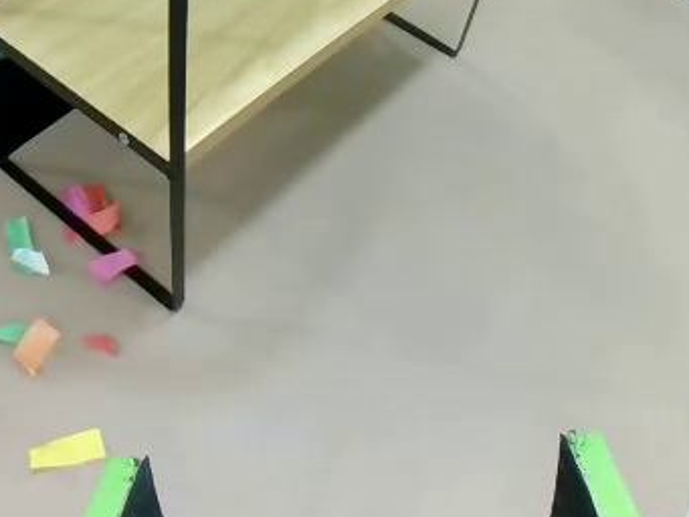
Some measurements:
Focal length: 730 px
Question: For my depth test, please say which of the spot at (671,305) and the spot at (380,412) is the farther object. Reply in plain English.
Answer: Checking the spot at (671,305) against the spot at (380,412), the farther from the camera turns out to be the spot at (671,305).

Question: What depth would a depth sensor at the camera report for the spot at (249,487)? Round it. Reply in plain English.
Answer: Measured from the camera, the spot at (249,487) is 45 cm away.

Question: farther from camera: the spot at (61,87) or the spot at (366,475)? Reply in plain English.
Answer: Checking the spot at (61,87) against the spot at (366,475), the farther from the camera turns out to be the spot at (366,475).

Question: How far does the camera sit from the spot at (102,85)? Round it. Reply in plain English.
Answer: Relative to the camera, the spot at (102,85) sits at a depth of 40 cm.

Question: Report the depth value at the spot at (425,338). Round it. Reply in plain English.
Answer: From where the picture was taken, the spot at (425,338) is about 54 cm away.

